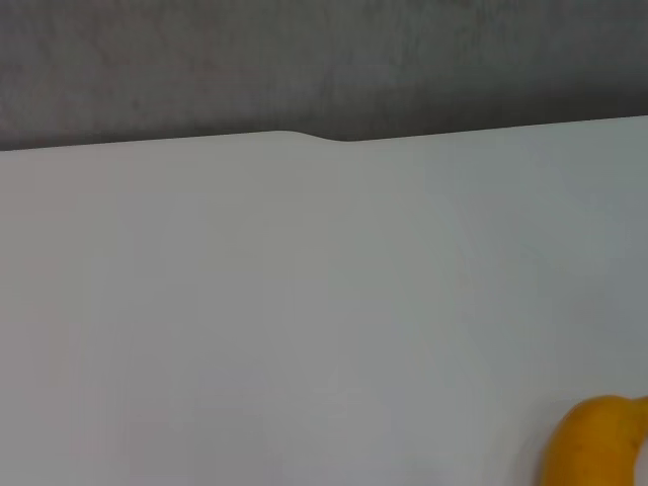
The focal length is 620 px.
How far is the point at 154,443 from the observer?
0.298 metres

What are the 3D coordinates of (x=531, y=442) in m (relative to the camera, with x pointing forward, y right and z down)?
(0.312, 0.107, 0.099)

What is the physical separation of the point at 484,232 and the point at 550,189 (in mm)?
75

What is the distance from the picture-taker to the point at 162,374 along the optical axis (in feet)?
1.063

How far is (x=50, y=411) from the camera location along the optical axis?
0.305 metres

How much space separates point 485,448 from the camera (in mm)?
308

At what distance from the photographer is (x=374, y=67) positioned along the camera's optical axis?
1.498 feet

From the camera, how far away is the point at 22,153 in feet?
1.415

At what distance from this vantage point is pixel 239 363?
33.1 centimetres

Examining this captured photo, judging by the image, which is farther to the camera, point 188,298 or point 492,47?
point 492,47

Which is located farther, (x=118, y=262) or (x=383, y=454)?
(x=118, y=262)

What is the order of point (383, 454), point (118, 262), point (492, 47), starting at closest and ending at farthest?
1. point (383, 454)
2. point (118, 262)
3. point (492, 47)

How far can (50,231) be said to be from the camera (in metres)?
0.386

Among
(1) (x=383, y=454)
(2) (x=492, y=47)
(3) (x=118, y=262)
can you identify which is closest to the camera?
(1) (x=383, y=454)

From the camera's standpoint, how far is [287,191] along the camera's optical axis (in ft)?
1.403

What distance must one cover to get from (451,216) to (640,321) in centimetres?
13.1

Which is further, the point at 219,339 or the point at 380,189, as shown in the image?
the point at 380,189

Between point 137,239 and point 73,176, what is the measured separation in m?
0.075

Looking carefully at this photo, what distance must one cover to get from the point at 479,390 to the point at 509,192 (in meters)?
0.170

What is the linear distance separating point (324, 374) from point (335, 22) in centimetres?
23.9

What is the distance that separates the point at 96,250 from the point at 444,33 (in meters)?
0.282

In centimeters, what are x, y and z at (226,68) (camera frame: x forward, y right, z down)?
(43.4, -6.4, -12.5)

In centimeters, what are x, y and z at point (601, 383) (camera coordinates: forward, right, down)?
(33.9, 15.5, 7.5)
